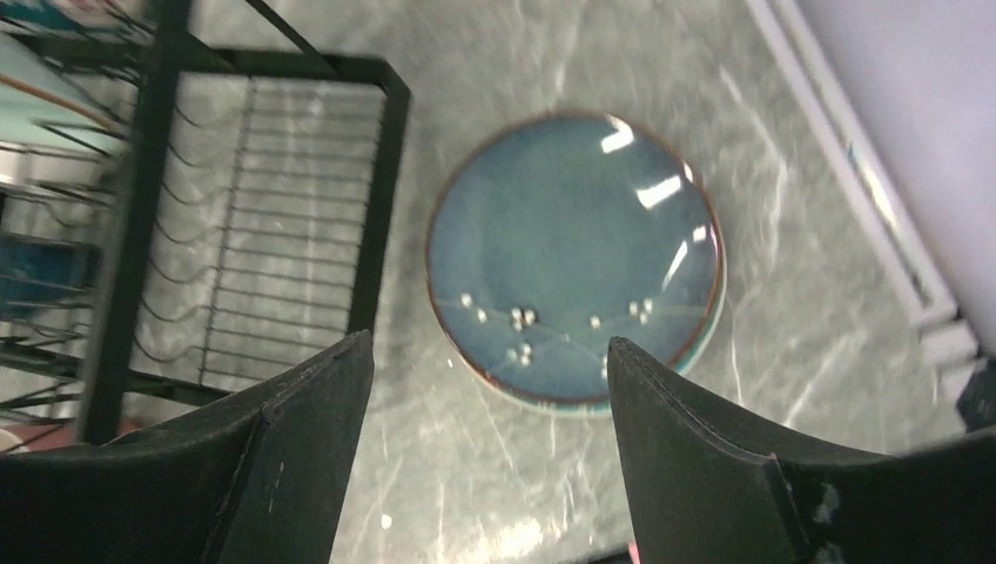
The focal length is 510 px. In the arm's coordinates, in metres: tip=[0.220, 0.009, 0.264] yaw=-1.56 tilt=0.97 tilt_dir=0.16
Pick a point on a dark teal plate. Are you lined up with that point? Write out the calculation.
Dark teal plate: pixel (576, 241)
Going straight down, the gripper lands at: (570, 332)
Offset right in the picture: about 0.005 m
Offset up in the picture: about 0.069 m
Picture right, in the arm's axes = (cos(yaw), sin(yaw)) = (cos(-1.56), sin(-1.56)) = (0.011, -1.000)
Picture up, in the arm's axes = (-sin(yaw), cos(yaw)) = (1.000, 0.011)
Move = offset right * picture right + offset up * picture up = 0.005 * (0.011, -1.000) + 0.069 * (1.000, 0.011) = (0.069, -0.004) m
New position = tip + move = (0.220, 0.009) + (0.069, -0.004) = (0.289, 0.005) m
Distance to move = sqrt(0.069^2 + (-0.004)^2) = 0.069 m
Lined up (within 0.02 m)? 0.069 >= 0.02, so no
